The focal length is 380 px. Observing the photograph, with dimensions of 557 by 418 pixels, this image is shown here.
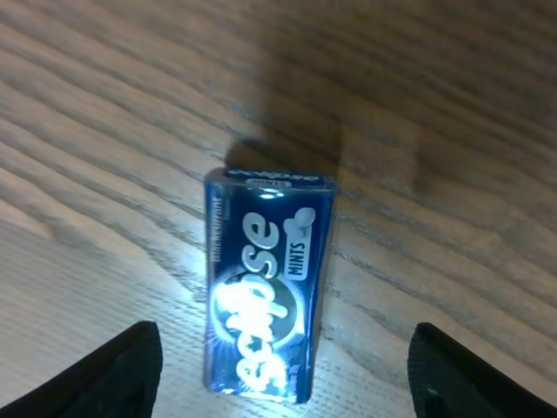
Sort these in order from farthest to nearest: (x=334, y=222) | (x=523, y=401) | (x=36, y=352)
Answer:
(x=36, y=352), (x=334, y=222), (x=523, y=401)

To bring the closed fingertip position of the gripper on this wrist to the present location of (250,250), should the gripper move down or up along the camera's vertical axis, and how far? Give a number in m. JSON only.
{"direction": "up", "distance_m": 0.022}

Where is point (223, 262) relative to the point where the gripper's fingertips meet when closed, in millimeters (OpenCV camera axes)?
(-17, -17, 21)

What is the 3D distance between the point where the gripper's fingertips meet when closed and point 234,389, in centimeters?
4.6

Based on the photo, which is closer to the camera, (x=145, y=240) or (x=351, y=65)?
(x=351, y=65)

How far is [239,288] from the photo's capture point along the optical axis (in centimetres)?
11.8

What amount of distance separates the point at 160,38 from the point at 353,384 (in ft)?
0.479

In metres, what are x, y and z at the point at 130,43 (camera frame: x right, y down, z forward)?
(-0.050, -0.056, 0.126)

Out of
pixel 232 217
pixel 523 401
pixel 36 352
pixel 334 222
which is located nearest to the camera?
pixel 523 401

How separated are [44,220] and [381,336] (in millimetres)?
138

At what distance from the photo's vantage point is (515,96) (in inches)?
4.54

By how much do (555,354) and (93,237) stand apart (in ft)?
0.586

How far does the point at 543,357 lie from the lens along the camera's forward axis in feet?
0.445

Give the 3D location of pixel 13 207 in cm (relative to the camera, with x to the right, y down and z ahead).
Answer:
(-10.5, -0.1, 14.9)

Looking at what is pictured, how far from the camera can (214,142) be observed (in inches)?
5.17

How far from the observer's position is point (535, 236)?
125mm

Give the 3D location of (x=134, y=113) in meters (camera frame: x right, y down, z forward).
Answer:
(-0.051, -0.034, 0.132)

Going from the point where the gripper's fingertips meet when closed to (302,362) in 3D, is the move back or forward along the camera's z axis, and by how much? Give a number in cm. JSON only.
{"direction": "forward", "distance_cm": 2.8}

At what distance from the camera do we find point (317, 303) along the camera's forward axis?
0.120 meters

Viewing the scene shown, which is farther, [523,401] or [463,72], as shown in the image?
[463,72]

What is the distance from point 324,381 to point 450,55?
12.7cm

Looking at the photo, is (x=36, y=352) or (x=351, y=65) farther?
(x=36, y=352)

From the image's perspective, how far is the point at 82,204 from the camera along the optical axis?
0.473 feet

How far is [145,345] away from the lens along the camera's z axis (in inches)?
3.59

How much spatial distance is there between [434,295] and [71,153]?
143 mm

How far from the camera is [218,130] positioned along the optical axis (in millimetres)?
130

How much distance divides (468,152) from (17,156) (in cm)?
16.2
